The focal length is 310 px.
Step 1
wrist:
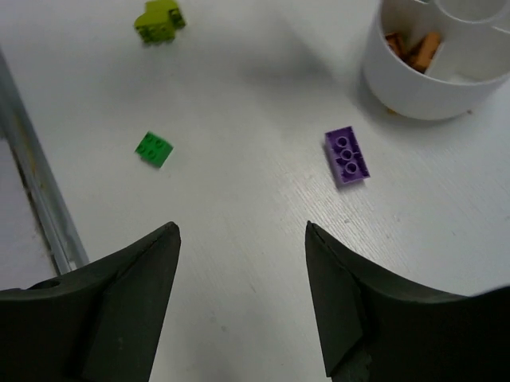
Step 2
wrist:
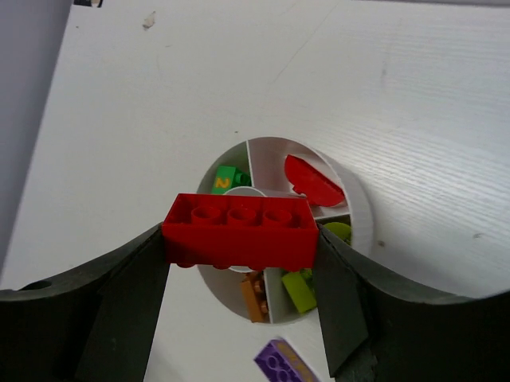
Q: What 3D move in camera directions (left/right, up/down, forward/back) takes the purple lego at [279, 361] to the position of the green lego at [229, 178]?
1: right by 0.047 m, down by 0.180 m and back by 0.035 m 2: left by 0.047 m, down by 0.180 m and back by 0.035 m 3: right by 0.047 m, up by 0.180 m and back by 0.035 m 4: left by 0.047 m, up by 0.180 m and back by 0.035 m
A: 4
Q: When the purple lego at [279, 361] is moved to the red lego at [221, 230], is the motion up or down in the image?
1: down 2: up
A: 2
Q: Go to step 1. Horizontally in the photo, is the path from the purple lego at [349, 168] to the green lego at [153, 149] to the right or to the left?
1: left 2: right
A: 1
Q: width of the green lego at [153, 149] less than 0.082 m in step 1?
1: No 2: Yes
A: 2
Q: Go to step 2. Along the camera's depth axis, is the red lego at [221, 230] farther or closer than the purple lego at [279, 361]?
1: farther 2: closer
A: 2
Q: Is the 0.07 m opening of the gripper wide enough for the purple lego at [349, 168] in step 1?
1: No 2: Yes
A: 2
